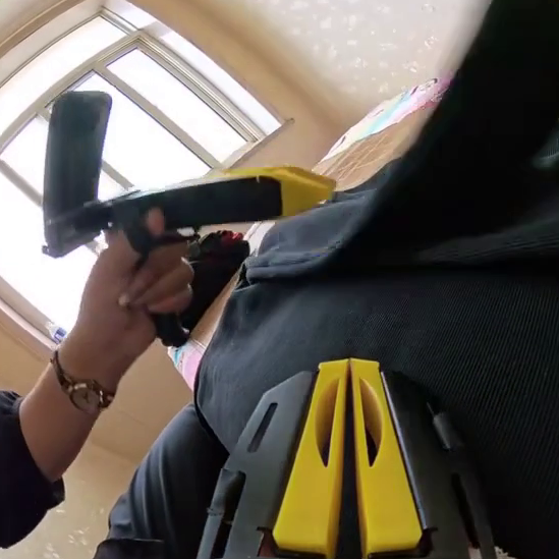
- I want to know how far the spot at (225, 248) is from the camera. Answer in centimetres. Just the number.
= 77.0
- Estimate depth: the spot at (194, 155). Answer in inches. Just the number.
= 69.4
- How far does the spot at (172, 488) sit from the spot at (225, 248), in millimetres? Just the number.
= 583
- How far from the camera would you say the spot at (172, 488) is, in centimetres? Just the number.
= 28.7
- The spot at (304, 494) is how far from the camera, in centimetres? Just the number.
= 5.6
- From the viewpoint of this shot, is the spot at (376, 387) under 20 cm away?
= yes
